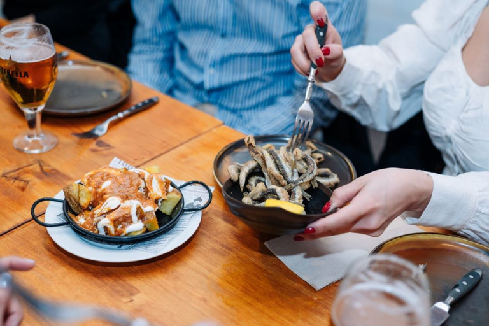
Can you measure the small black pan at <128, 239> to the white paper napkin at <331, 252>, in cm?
25.4
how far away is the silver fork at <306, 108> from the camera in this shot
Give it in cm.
109.3
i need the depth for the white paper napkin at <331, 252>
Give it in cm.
92.5
